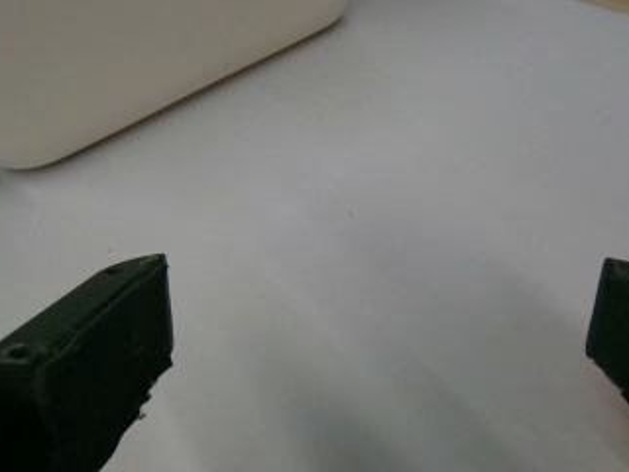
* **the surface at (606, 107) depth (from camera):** 20.5 centimetres.
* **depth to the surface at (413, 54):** 25.9 centimetres.
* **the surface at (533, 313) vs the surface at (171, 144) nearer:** The surface at (533, 313).
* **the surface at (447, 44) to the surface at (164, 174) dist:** 18.6 centimetres.
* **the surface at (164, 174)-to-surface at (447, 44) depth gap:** 4.5 centimetres.
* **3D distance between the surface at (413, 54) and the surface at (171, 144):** 15.3 centimetres.
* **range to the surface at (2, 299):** 18.0 centimetres.
